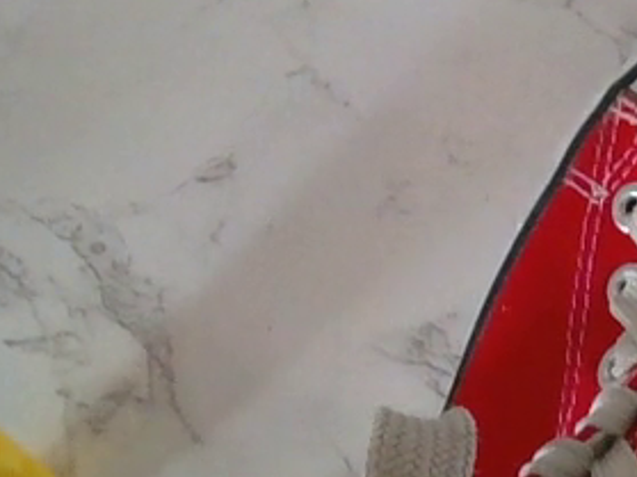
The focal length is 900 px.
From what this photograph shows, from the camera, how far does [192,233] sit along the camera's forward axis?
0.863 feet

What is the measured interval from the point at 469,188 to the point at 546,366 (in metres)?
0.067

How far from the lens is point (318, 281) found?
240 millimetres

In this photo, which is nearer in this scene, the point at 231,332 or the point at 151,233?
the point at 231,332

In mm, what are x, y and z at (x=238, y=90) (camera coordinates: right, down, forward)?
(-23, -44, 272)

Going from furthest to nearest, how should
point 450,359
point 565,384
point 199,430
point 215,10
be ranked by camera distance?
point 215,10 > point 199,430 > point 450,359 > point 565,384

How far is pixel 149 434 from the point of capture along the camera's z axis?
0.248m

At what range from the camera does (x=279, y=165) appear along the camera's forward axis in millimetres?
257

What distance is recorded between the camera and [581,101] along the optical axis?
223mm

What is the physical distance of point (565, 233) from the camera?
0.183 metres

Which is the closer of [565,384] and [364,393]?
[565,384]

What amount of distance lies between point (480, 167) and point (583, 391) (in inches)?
3.09

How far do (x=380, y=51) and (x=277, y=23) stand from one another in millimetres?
37

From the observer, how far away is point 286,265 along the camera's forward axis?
246 millimetres

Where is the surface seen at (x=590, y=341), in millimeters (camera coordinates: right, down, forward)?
(53, 20, 172)

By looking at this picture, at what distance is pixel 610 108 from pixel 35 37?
0.212 m

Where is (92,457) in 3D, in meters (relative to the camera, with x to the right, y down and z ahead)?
(-0.063, 0.061, 0.253)

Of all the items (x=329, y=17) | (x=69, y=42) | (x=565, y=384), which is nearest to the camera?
(x=565, y=384)

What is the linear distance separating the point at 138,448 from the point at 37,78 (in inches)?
5.36

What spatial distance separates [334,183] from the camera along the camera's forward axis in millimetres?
247

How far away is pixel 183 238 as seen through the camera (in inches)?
10.39

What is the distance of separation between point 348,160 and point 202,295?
5.6cm

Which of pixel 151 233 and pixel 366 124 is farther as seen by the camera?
pixel 151 233
